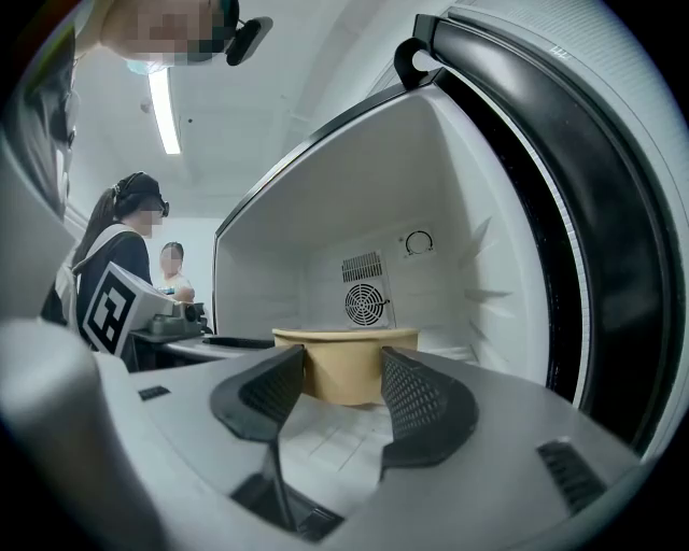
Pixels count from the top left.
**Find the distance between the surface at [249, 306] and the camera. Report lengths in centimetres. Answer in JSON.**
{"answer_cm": 28.9}

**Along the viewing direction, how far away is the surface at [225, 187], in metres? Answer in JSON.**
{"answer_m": 2.291}

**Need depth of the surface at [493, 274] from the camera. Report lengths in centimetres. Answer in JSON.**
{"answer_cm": 8.0}

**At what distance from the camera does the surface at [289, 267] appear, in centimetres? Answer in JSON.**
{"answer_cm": 38.1}

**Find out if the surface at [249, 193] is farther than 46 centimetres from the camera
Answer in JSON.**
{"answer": false}

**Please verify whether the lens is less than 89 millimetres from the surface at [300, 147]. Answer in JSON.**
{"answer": false}

